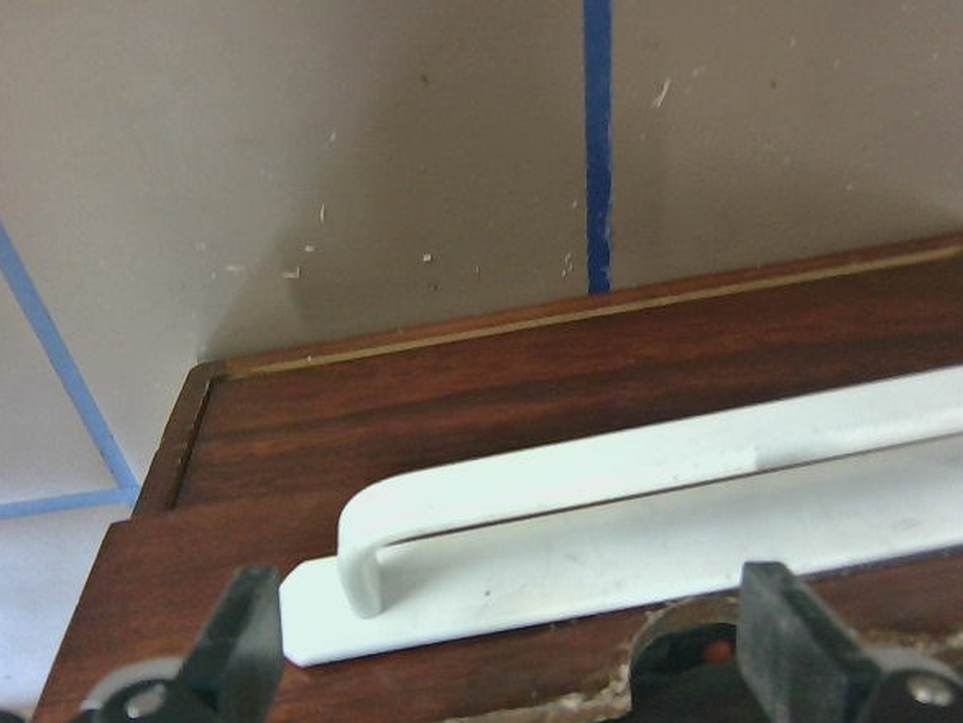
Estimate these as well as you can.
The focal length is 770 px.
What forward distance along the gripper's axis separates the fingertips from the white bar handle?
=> Roughly 1.5 centimetres ahead of the tips.
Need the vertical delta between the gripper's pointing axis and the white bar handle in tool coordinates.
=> Offset is 2.9 centimetres up.
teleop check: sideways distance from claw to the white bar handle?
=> From here, 7.9 centimetres to the right.
